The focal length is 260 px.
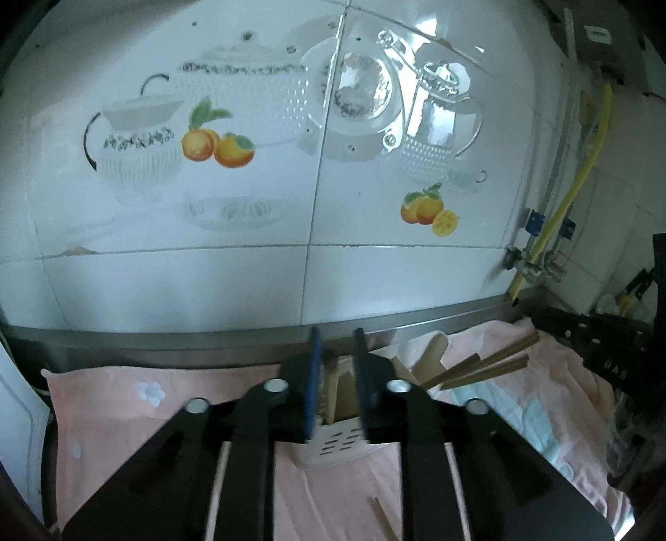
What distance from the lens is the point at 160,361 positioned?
0.247m

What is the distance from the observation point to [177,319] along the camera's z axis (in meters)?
0.256

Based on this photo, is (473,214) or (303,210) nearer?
(303,210)

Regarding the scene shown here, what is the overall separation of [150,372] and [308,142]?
1.007 ft

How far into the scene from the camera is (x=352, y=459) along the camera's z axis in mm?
266

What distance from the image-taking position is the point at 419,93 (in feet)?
0.694

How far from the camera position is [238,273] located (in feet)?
0.839

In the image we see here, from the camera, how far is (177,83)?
142 mm

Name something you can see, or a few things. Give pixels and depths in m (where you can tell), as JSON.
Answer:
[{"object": "wooden handle", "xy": [329, 389]}, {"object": "white slotted utensil holder", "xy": [338, 444], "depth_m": 0.221}, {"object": "wooden spatula", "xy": [431, 351], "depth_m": 0.305}, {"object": "tiled wall", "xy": [317, 187], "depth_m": 0.236}]

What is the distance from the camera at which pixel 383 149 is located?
0.773 ft

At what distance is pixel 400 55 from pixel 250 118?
0.525 ft

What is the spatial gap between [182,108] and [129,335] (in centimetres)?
26.1

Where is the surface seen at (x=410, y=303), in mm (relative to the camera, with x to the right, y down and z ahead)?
(113, 48, 367)

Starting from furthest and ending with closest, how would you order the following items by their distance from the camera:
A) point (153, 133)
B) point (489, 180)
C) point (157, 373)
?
point (489, 180) → point (157, 373) → point (153, 133)

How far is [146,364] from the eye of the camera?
240mm

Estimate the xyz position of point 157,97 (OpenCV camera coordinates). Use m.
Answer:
(-0.146, -0.143, 0.141)

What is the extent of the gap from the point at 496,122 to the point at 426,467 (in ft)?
1.238

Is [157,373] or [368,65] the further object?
[157,373]
